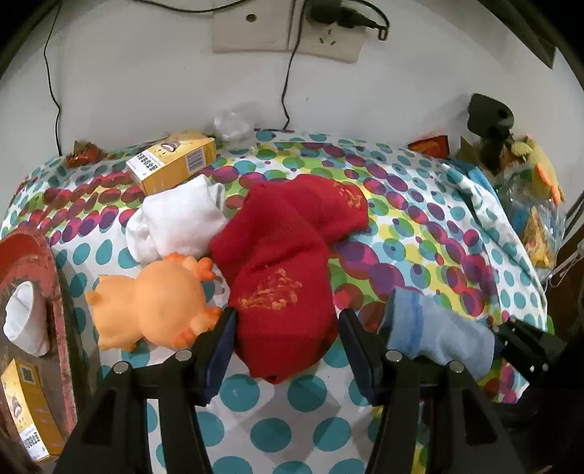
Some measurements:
### From the white sock at x=179, y=226, how far is the spot at x=315, y=105? Reply in plain English.
The distance from the white sock at x=179, y=226 to the spot at x=315, y=105 is 9.3 in.

### Estimate how far the red sock at x=281, y=277 lies from the spot at x=145, y=149 in the physical scene. Reply in plain English.
Measured in 3D, the distance from the spot at x=145, y=149 to the red sock at x=281, y=277 is 10.5 in.

### How much more depth does the spot at x=179, y=114 have than the red sock at x=281, y=277? Reply in plain English.
The depth of the spot at x=179, y=114 exceeds that of the red sock at x=281, y=277 by 4.6 in.

### Is the gap between the camera and the white sock at x=179, y=226 smaller than 2.8 in?
no

### I want the one farther from the camera, the spot at x=315, y=105 or the spot at x=120, y=328. Reply in plain English.
Out of the spot at x=315, y=105 and the spot at x=120, y=328, the one further from the camera is the spot at x=315, y=105.

### Depth of the spot at x=273, y=290 from the viewer? Reply in plain English.
From where the picture was taken, the spot at x=273, y=290 is about 4.1 in away.

